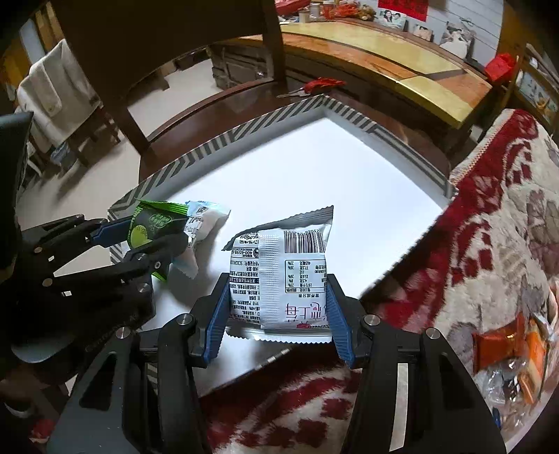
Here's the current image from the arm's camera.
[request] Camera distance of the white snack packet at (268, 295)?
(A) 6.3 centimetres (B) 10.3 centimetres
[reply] B
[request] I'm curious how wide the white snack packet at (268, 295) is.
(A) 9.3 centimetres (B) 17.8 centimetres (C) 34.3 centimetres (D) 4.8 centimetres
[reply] D
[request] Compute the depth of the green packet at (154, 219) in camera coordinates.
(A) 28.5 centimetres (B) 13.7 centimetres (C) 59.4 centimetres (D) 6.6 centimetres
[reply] B
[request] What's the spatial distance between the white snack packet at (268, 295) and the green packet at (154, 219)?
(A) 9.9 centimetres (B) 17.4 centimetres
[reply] A
